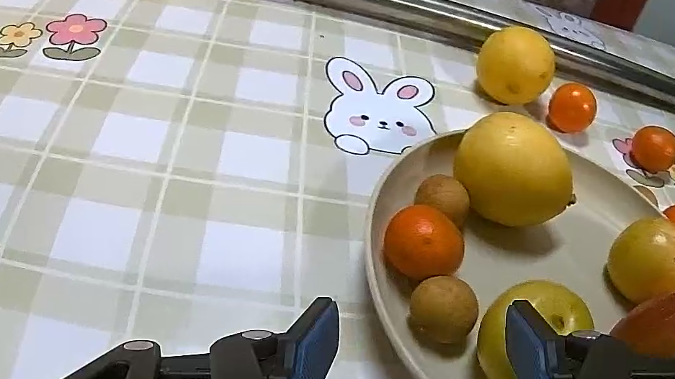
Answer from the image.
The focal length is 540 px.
Can you estimate how wide the large lemon seen at column 511, row 168 actually is?

Approx. 0.052 m.

What's the as-the-crow-flies distance from the large lemon seen at column 511, row 168 to the apple seen at column 668, row 321?

Approx. 0.103 m.

